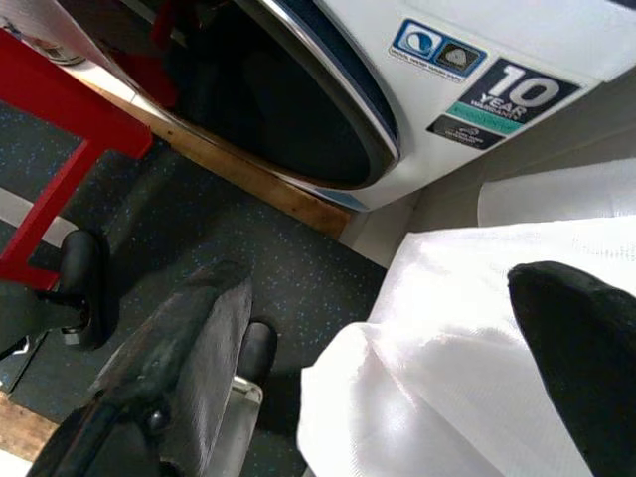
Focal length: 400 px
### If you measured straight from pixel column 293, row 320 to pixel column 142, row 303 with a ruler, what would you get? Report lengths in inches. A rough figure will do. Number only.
10

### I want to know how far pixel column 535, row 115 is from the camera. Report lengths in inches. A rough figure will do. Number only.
10

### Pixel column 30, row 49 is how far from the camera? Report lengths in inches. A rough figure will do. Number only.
16

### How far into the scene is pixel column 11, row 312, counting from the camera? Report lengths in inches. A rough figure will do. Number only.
17

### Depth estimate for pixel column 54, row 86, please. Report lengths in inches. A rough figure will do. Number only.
17

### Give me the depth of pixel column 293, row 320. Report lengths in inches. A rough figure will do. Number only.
26

